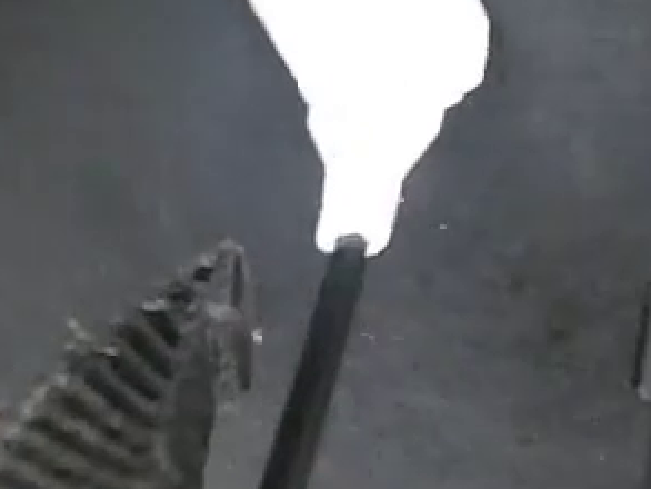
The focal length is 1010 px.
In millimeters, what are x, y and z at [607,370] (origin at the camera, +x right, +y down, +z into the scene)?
(60, 26, 218)

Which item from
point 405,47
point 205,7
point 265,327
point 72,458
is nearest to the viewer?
point 72,458

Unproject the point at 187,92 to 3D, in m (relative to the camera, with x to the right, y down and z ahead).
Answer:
(-0.026, -0.029, 0.188)

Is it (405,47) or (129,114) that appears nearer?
(405,47)

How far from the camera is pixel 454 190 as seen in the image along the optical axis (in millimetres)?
195

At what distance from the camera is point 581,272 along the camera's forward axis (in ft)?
0.668

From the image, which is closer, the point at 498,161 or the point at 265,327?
the point at 498,161

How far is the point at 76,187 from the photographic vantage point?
0.204 metres

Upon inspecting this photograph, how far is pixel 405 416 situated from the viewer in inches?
9.18

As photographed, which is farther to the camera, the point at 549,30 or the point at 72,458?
the point at 549,30

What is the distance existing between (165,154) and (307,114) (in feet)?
0.099

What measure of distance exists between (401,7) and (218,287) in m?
0.058

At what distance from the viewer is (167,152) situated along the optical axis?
197mm

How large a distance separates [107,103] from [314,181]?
0.140 ft

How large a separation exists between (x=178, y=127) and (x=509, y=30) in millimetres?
65

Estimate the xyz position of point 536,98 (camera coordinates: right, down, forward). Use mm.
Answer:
(38, -26, 181)

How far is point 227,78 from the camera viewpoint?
0.608 ft

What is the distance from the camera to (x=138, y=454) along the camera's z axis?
9.6cm

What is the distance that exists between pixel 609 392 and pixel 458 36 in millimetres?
98

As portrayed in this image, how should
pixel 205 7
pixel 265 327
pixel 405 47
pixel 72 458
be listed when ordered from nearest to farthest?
pixel 72 458, pixel 405 47, pixel 205 7, pixel 265 327

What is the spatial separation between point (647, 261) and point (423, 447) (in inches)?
2.78

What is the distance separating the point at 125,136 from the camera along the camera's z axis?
0.195 meters

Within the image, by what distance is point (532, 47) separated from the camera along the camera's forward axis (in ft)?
0.575
